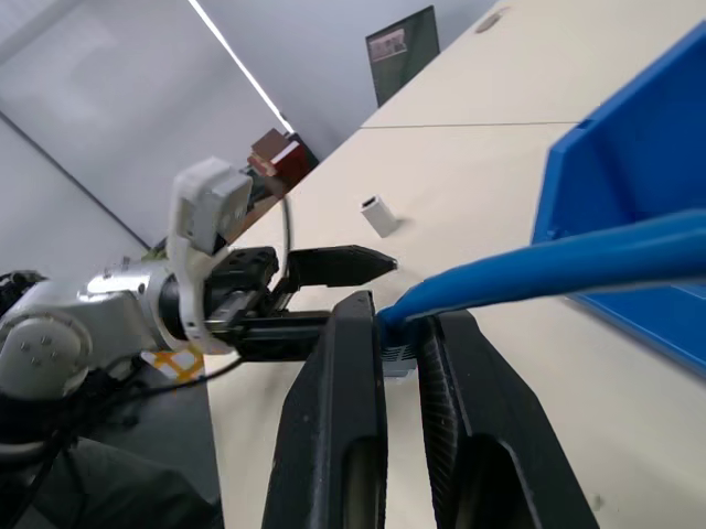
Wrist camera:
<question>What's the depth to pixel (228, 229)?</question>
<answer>The z-distance from the camera to pixel (228, 229) is 9.6 inches.</answer>
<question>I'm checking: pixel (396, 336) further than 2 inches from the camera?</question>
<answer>Yes</answer>
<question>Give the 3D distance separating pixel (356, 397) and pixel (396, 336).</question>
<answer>The real-world distance between pixel (356, 397) and pixel (396, 336) is approximately 0.9 inches.</answer>
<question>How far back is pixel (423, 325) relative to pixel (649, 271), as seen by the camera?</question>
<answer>Along the optical axis, pixel (423, 325) is offset behind pixel (649, 271) by 1.2 inches.</answer>
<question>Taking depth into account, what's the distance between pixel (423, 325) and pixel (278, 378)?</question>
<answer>The 3D distance between pixel (423, 325) and pixel (278, 378) comes to 10.7 inches.</answer>
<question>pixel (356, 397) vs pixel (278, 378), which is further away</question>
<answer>Of the pair pixel (356, 397) and pixel (278, 378), the one farther out is pixel (278, 378).</answer>
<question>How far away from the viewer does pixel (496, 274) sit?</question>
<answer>From the lens, pixel (496, 274) is about 2.4 inches away.</answer>
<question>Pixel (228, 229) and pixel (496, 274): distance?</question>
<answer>Pixel (228, 229) and pixel (496, 274) sit about 8.0 inches from each other.</answer>
